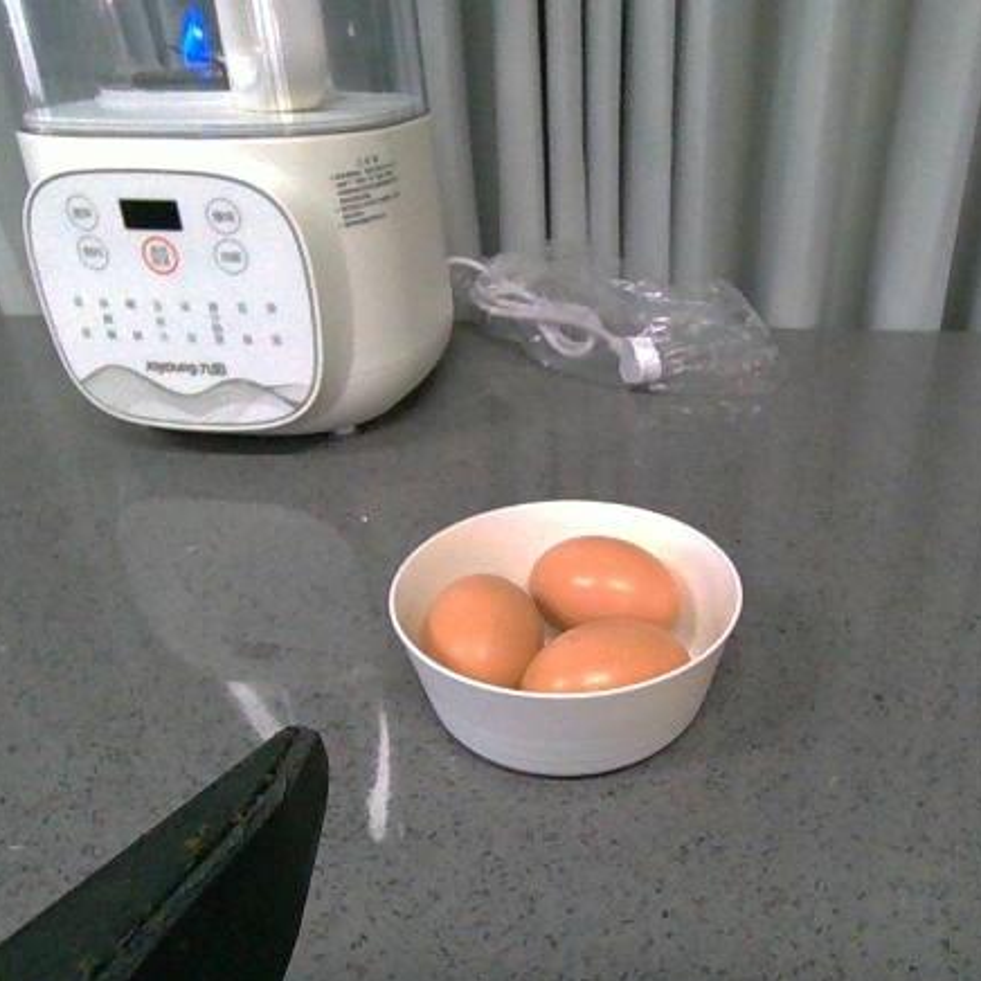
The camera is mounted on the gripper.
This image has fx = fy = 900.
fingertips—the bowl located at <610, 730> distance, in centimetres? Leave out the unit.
17
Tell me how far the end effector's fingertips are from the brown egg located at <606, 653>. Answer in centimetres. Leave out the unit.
18
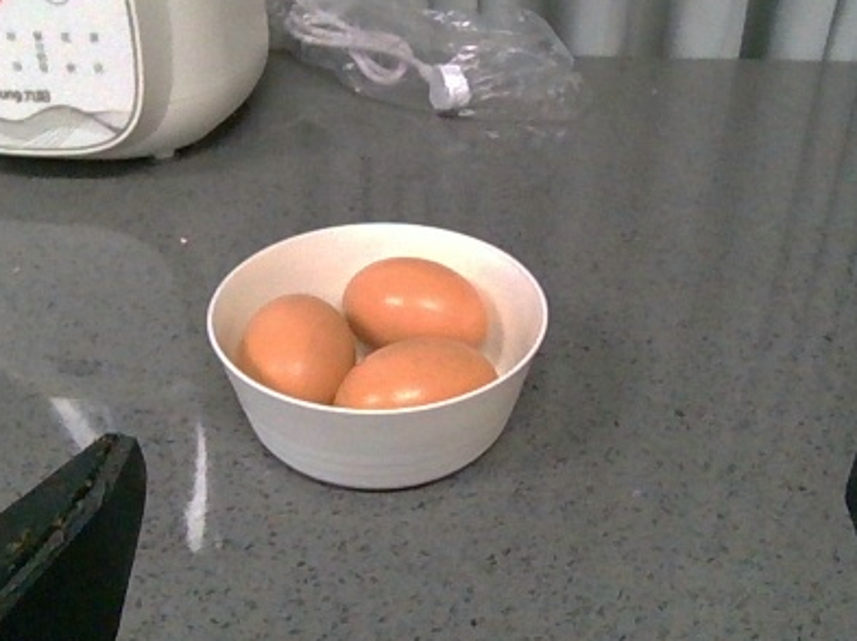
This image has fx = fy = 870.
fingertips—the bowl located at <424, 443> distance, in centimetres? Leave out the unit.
17
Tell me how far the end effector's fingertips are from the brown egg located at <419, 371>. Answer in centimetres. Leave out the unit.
18
